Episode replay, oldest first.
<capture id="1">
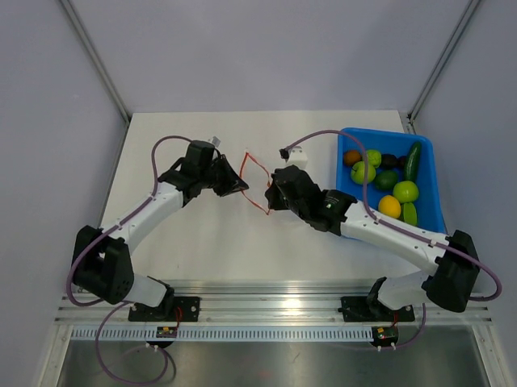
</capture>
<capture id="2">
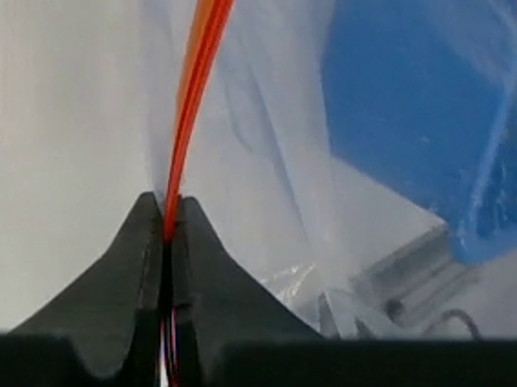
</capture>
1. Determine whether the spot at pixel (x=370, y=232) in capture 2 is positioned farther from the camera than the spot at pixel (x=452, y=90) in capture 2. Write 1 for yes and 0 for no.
1
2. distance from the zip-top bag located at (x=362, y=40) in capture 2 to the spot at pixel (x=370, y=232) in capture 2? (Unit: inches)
8.2
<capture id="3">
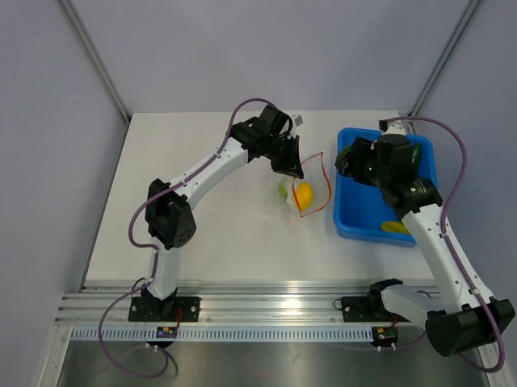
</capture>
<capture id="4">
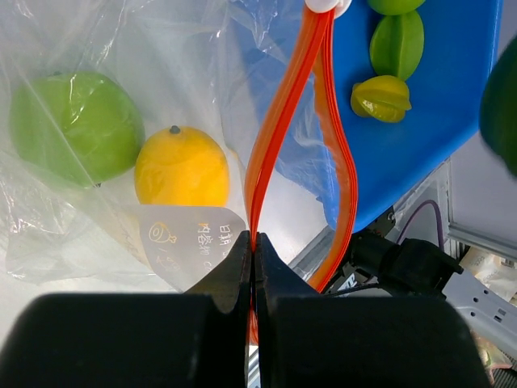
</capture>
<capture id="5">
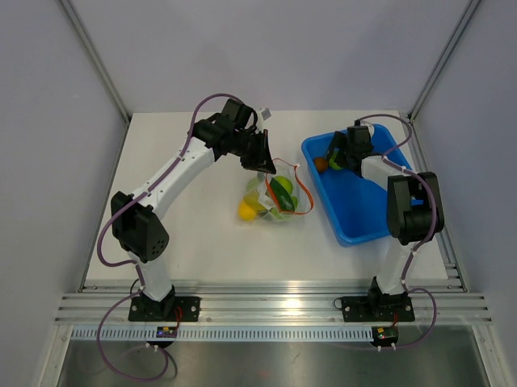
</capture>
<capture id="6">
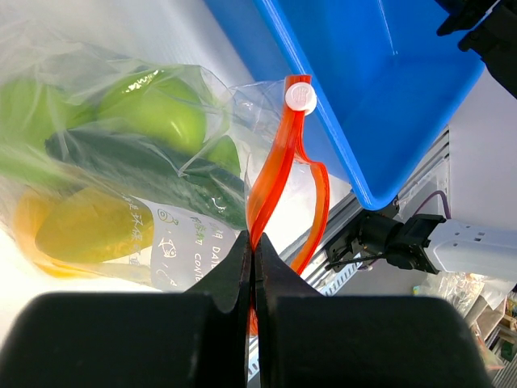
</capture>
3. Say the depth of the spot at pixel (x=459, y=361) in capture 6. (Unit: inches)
1.1
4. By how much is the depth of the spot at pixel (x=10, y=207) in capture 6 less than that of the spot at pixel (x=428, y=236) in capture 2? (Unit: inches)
17.5
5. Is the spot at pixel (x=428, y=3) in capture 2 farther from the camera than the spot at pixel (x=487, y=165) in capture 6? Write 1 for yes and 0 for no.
0
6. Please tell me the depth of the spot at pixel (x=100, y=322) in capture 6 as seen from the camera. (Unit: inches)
1.2
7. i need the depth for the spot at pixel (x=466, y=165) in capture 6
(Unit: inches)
28.0
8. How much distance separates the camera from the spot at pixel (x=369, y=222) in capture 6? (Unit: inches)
22.1
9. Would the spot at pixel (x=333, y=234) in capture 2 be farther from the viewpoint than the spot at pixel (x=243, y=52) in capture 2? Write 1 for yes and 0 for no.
1
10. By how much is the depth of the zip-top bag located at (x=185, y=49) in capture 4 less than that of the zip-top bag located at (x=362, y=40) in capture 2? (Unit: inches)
6.0
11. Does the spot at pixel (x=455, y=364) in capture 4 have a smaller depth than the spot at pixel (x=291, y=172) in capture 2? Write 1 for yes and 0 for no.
1
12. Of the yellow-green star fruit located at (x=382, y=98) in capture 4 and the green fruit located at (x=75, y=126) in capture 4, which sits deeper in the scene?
yellow-green star fruit
